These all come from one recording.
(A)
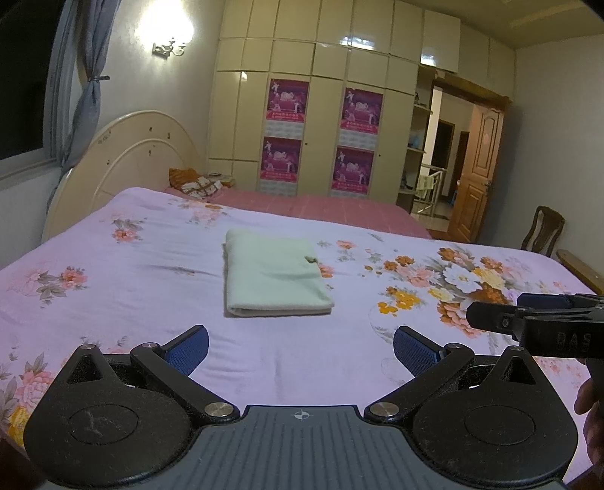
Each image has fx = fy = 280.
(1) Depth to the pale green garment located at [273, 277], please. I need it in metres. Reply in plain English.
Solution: Close to 0.57 m.
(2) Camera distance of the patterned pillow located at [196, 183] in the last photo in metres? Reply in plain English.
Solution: The camera is 2.11 m from the patterned pillow located at [196, 183] in the last photo.
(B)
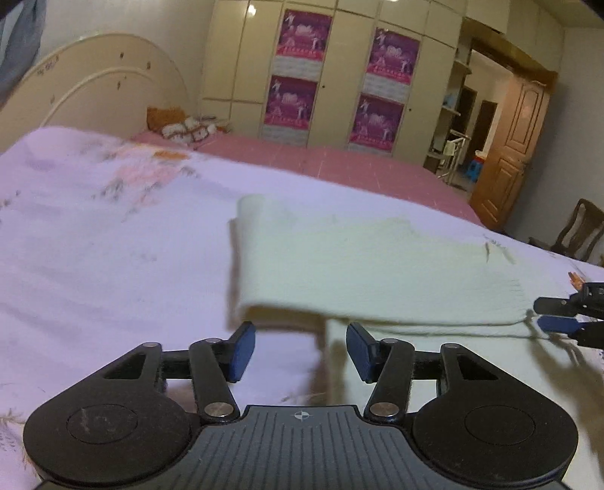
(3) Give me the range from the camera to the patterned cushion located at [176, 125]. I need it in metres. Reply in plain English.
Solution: Depth: 1.44 m.
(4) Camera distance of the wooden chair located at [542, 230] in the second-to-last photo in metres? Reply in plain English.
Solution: It's about 2.06 m away.
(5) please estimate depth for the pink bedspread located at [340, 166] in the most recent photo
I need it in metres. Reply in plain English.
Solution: The depth is 1.47 m.
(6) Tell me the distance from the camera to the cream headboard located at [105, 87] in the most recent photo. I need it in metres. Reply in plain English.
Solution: Roughly 0.91 m from the viewpoint.
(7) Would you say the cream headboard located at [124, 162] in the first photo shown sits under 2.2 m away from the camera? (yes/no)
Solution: yes
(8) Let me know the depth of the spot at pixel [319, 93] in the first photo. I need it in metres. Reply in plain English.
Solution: 2.53 m or so.
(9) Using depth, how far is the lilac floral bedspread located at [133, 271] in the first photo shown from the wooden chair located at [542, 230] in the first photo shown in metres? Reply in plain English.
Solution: It's about 3.20 m.
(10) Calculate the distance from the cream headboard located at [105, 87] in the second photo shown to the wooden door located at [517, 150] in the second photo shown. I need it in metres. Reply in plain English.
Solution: About 3.59 m.
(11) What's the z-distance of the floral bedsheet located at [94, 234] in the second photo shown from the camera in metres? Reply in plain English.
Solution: Depth: 0.19 m.
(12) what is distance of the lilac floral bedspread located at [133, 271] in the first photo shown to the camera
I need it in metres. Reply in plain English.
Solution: Close to 0.51 m.
